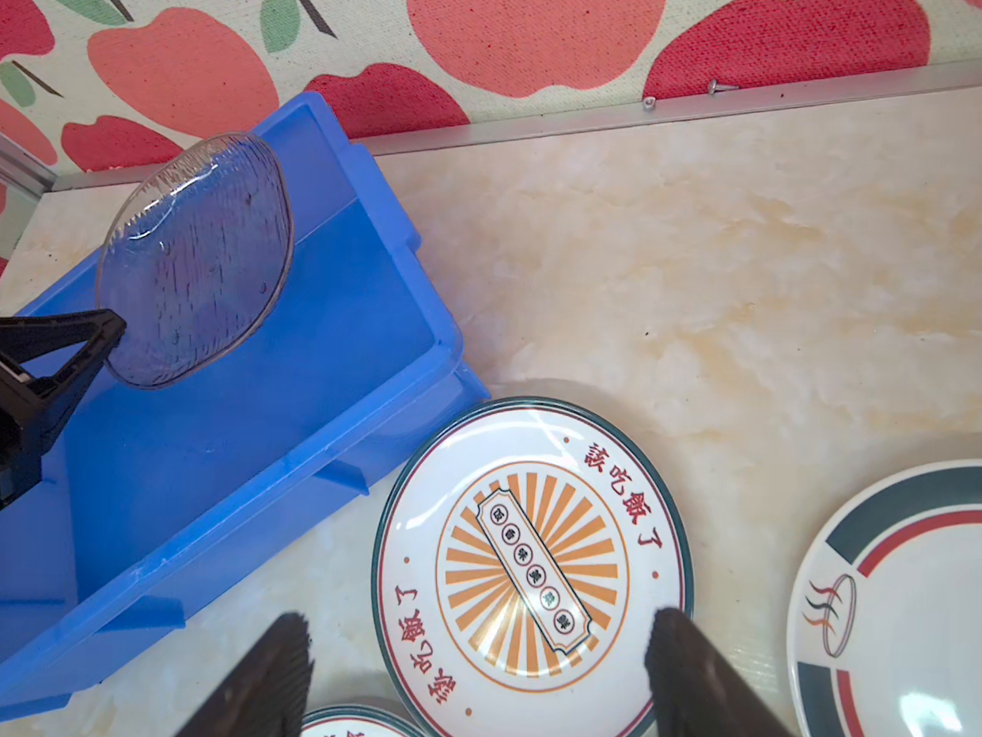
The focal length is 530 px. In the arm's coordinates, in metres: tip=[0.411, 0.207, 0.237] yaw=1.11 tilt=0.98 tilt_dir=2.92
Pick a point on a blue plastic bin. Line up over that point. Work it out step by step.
Blue plastic bin: at (191, 478)
Spot straight below the gripper: (607, 627)
Gap right in the image ≈ -0.293 m
Gap up in the image ≈ 0.093 m
Image right, in the arm's axes = (cos(yaw), sin(yaw)) = (cos(1.11), sin(1.11)) = (0.445, 0.896)
Image up, in the arm's axes = (-sin(yaw), cos(yaw)) = (-0.896, 0.445)
Move = gap right × image right + gap up × image up = -0.293 × (0.445, 0.896) + 0.093 × (-0.896, 0.445) = (-0.214, -0.221) m
Target = tip + move = (0.411, 0.207) + (-0.214, -0.221) = (0.197, -0.014) m
Length of the move = √((-0.214)² + (-0.221)²) = 0.308 m
Lined up to begin with (within 0.02 m)? 0.308 ≥ 0.02, so no
